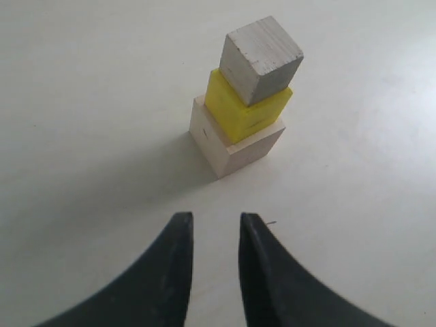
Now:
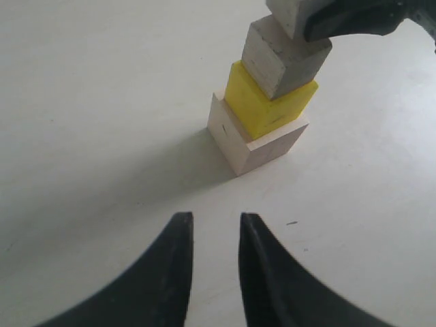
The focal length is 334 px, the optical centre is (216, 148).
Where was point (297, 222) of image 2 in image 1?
[276, 222]
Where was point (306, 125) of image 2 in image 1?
[283, 128]
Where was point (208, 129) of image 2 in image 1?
[190, 133]
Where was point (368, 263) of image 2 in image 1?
[343, 259]
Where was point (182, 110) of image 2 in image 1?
[164, 114]
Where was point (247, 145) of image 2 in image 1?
[227, 149]
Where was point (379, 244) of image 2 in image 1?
[354, 241]
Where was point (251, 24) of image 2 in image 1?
[227, 35]
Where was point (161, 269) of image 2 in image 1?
on the gripper
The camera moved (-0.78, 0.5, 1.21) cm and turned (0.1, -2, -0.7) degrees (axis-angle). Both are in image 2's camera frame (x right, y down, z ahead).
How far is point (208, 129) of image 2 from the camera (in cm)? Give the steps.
Match in image 1: (190, 133)
Lens distortion: small
Without the rotation = (190, 133) rotated by (-0.1, 2, 0.7) degrees = (202, 133)
Disparity in x = 202 - 208 = -6 px, too small to triangulate
Depth by eye: about 44.2 cm
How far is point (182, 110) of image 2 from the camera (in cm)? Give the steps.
Match in image 1: (164, 114)
Lens distortion: small
Without the rotation = (164, 114) rotated by (-0.1, 2, 0.7) degrees = (176, 114)
Disparity in x = 176 - 182 = -6 px, too small to triangulate
Depth by eye: about 45.2 cm
